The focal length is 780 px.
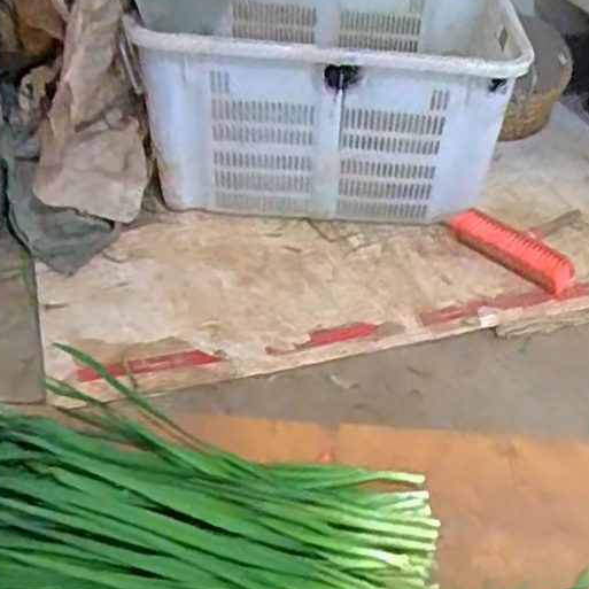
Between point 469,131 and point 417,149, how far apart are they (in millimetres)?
97

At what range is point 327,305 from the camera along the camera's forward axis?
4.374 ft

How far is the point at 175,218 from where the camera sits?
1.478 meters

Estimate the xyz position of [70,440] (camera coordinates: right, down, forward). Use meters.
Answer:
(-0.161, 0.107, 0.589)

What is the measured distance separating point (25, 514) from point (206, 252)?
90.6cm

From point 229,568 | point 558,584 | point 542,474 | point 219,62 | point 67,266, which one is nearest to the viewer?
point 229,568

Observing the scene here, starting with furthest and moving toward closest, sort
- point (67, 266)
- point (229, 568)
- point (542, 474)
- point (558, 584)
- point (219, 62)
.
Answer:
point (67, 266), point (219, 62), point (542, 474), point (558, 584), point (229, 568)

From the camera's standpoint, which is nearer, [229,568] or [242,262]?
[229,568]

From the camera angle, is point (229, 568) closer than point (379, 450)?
Yes

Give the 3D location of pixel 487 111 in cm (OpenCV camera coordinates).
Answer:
(34.0, -32.0, 134.1)

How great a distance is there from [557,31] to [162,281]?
1208 millimetres

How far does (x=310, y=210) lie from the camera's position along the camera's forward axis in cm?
148.1

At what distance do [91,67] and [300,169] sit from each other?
38.5cm

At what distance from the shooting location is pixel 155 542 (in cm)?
51.5

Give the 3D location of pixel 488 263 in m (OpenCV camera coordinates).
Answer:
(0.373, -0.060, 1.457)

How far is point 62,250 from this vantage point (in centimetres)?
140.8

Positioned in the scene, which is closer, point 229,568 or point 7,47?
point 229,568

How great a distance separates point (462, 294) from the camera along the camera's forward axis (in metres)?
1.347

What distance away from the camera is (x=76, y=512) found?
0.536 meters

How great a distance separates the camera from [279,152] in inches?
55.55

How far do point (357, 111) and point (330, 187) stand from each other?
0.159m

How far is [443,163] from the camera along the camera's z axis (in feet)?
4.608

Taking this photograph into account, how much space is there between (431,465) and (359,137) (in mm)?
849
